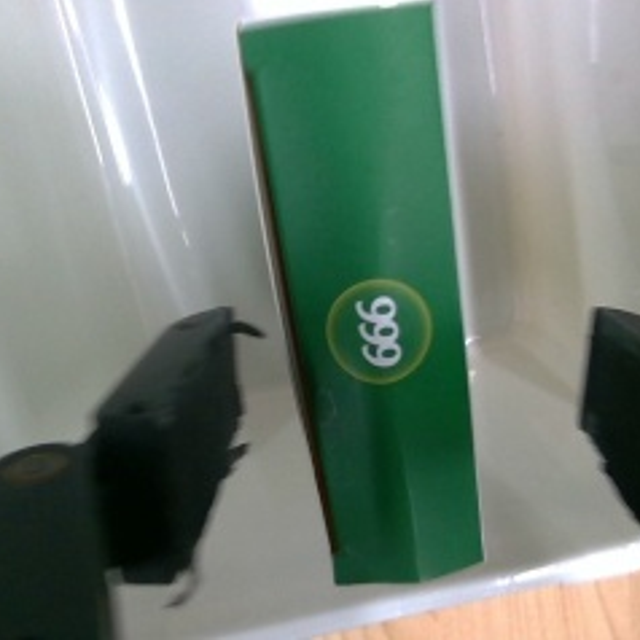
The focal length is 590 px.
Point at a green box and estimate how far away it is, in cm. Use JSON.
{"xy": [340, 68], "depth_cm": 8.2}
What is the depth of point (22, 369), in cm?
16.0
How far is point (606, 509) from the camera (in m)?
0.14
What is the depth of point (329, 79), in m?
0.08
